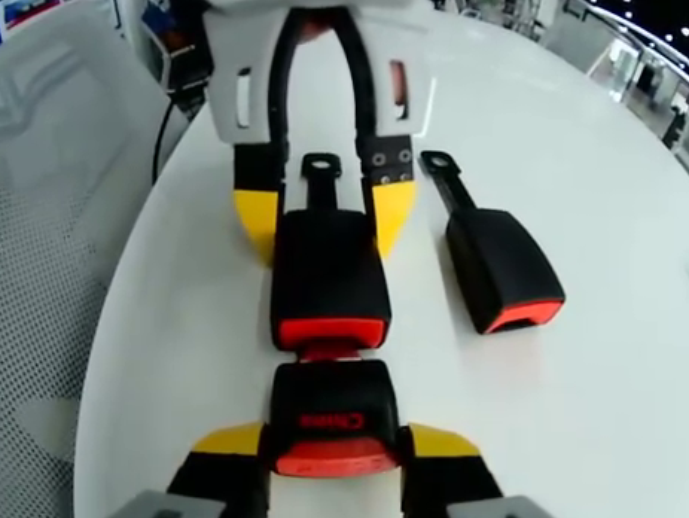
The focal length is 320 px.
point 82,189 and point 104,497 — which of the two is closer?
point 104,497

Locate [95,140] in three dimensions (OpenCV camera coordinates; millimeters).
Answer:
(-188, -98, 174)

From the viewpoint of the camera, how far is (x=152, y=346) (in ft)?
0.44

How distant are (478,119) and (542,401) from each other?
285 millimetres

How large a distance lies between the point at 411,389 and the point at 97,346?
0.17 m

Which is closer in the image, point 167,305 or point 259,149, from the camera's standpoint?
point 259,149

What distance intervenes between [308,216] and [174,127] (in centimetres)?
20.9

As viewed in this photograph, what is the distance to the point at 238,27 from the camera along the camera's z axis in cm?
9.6

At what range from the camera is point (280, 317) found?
118mm

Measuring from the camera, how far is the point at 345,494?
10.2cm

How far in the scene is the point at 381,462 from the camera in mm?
95

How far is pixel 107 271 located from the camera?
0.18 metres

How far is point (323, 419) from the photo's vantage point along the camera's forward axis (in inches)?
4.00

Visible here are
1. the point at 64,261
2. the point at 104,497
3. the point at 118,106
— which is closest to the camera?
the point at 104,497

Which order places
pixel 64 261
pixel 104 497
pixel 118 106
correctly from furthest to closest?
pixel 118 106 → pixel 64 261 → pixel 104 497

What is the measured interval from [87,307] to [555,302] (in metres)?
0.28

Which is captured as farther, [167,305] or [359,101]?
[167,305]

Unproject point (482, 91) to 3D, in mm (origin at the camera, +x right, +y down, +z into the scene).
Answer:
(193, -236, 364)

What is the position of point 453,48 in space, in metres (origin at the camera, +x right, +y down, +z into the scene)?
(0.229, -0.441, 0.519)

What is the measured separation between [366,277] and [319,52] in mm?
432

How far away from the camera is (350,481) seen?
10.6 centimetres

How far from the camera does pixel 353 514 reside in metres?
0.10
